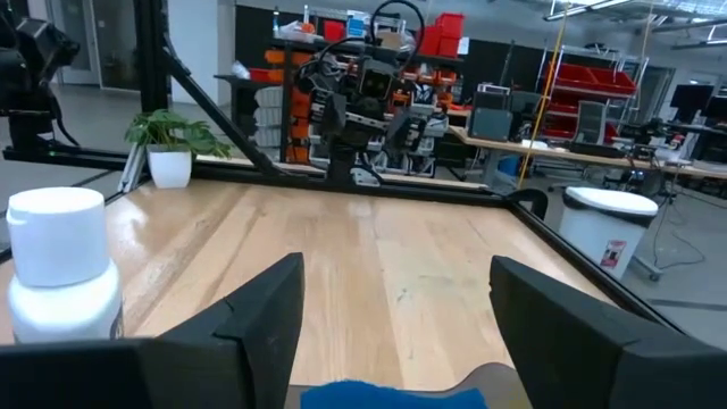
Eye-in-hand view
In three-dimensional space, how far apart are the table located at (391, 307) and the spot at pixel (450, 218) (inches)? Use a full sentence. From the table located at (391, 307) to the spot at pixel (450, 218) it is 12.9 inches.
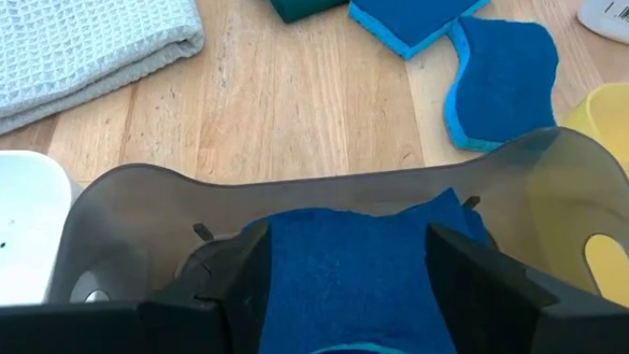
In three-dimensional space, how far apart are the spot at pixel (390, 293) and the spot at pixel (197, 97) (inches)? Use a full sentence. From the spot at pixel (390, 293) to the spot at pixel (197, 97) it is 7.0 inches.
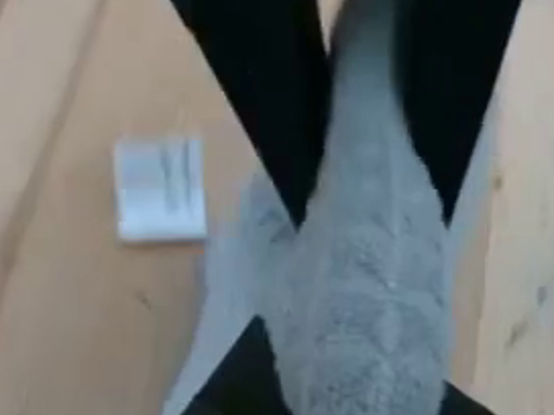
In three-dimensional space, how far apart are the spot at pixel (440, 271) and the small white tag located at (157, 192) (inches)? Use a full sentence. From the spot at pixel (440, 271) to the small white tag located at (157, 192) it is 7.7 inches.
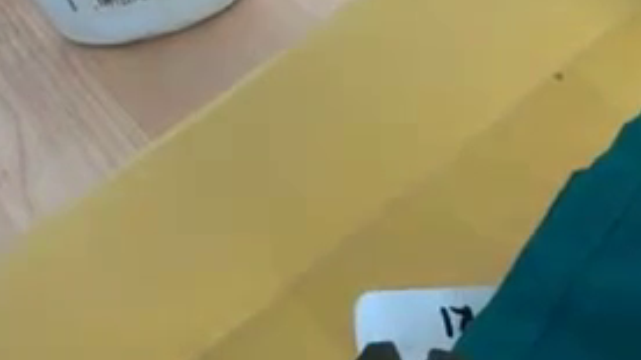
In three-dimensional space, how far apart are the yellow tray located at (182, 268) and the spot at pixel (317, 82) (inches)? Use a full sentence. From the yellow tray located at (182, 268) to the spot at pixel (317, 82) it is 2.0 inches.
